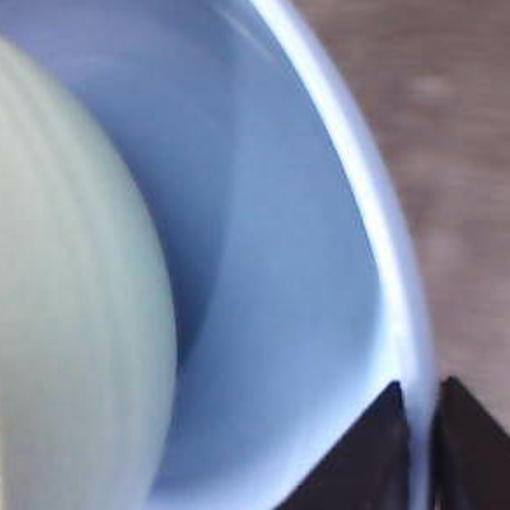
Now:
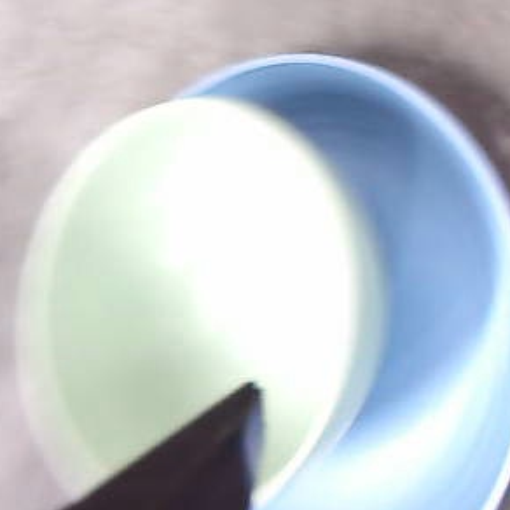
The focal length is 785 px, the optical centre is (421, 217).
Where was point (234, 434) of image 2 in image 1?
on the gripper
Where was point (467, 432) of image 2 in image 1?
hidden
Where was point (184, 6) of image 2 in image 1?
out of view
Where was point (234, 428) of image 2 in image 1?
on the gripper
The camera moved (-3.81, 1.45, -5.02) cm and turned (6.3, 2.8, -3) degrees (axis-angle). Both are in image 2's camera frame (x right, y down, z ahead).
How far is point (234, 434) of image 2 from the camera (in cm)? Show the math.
In image 1: it moves with the camera, so can't triangulate
Depth ≈ 10.6 cm
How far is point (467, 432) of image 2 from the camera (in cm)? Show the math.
In image 1: hidden, so can't triangulate
Depth ≈ 24.8 cm
